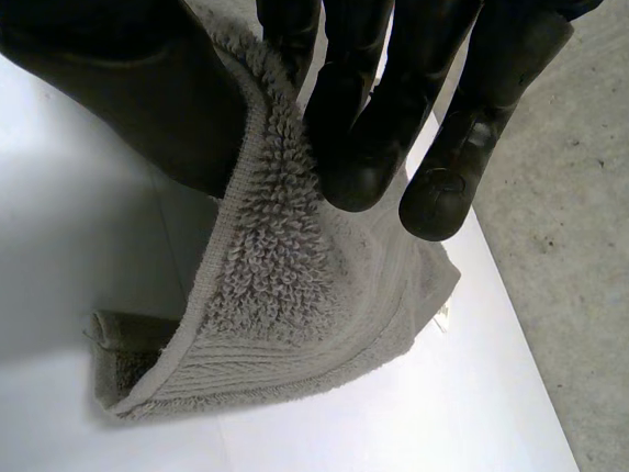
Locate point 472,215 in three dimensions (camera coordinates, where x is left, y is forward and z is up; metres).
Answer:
(-0.230, 0.639, 0.029)

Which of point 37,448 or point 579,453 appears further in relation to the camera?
point 579,453

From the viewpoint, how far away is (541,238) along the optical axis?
60.6 centimetres

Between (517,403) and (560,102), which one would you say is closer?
(517,403)

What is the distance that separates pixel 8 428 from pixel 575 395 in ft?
2.16

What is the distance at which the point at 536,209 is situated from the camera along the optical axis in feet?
1.99

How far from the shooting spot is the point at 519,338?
0.60m

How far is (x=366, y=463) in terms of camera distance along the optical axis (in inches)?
9.94

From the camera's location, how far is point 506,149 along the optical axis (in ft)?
2.06

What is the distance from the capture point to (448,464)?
12.76 inches

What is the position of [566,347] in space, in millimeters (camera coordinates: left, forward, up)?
(-341, 593, -151)

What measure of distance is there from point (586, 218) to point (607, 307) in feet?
0.38

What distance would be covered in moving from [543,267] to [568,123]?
0.19 metres

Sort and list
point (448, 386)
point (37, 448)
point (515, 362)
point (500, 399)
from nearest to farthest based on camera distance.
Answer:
point (37, 448)
point (448, 386)
point (500, 399)
point (515, 362)

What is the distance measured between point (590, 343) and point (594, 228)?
0.492 feet

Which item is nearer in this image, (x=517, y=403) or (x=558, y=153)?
(x=517, y=403)

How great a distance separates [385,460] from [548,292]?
439 mm

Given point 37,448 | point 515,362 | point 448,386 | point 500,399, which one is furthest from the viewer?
point 515,362

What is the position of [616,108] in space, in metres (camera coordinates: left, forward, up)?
(-0.375, 0.550, 0.159)

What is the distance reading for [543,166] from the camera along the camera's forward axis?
600 mm

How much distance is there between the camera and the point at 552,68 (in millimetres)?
590

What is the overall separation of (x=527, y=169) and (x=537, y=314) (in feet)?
0.67

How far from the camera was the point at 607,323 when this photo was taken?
1.850 ft
